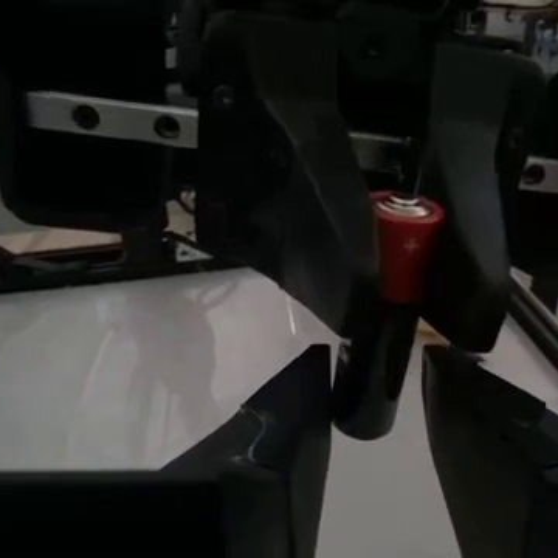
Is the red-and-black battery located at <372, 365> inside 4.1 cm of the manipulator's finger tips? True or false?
True.
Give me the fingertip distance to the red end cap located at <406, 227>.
3.8 cm.
